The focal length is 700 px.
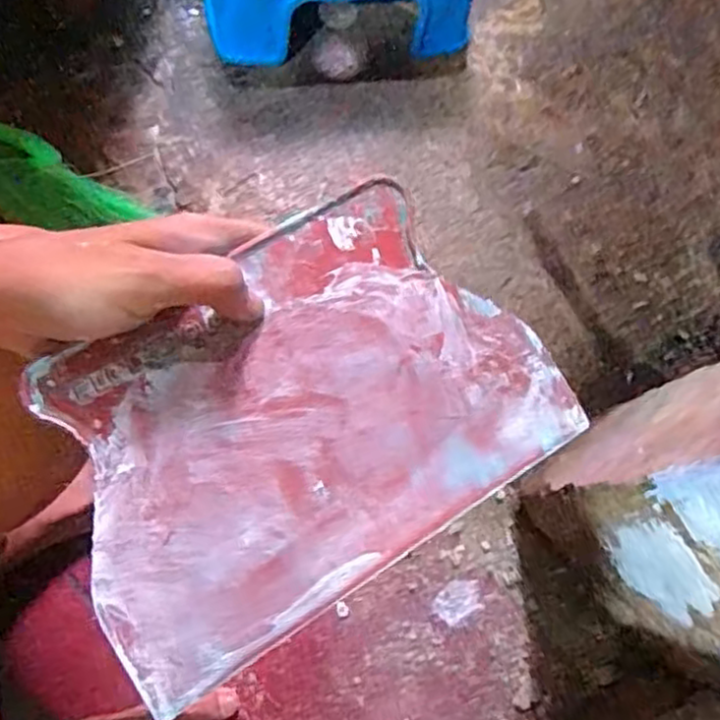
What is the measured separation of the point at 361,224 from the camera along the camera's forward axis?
30.4 centimetres

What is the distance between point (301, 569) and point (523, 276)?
52.0 cm

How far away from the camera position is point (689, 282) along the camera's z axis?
779 millimetres

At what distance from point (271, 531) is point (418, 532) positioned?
0.061 meters

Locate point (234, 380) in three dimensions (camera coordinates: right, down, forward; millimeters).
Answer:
(-51, 8, 282)

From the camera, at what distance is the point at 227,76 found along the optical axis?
75.6cm

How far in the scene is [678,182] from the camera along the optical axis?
809 millimetres

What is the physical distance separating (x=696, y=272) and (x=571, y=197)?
0.511 feet

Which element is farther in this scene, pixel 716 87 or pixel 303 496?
pixel 716 87

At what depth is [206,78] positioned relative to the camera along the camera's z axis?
75.0cm

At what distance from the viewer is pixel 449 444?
30.1 centimetres

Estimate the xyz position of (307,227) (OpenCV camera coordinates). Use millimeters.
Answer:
(-23, -56, 298)

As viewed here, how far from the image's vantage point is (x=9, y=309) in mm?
256

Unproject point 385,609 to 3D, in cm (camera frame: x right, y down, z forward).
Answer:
(2.2, 23.0, 65.2)

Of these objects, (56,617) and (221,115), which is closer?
(56,617)

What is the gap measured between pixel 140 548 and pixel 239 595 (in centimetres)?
4.3

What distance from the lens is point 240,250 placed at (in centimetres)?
28.8

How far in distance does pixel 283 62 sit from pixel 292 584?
647 mm

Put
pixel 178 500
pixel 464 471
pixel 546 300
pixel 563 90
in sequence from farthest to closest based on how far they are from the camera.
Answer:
pixel 563 90
pixel 546 300
pixel 464 471
pixel 178 500

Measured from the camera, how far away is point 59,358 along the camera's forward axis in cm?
26.9

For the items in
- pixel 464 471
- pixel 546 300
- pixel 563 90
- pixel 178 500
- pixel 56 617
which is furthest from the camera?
pixel 563 90

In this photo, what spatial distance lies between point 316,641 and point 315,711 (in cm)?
5.8

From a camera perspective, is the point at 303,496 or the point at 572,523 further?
the point at 572,523
